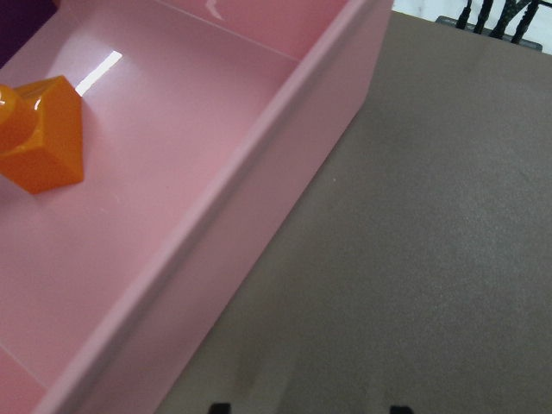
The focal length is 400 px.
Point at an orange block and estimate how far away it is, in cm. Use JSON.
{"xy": [40, 118], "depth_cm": 19.8}
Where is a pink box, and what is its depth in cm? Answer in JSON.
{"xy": [219, 103], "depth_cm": 23.9}
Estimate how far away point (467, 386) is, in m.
0.170
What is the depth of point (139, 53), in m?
0.262
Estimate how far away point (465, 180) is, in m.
0.209
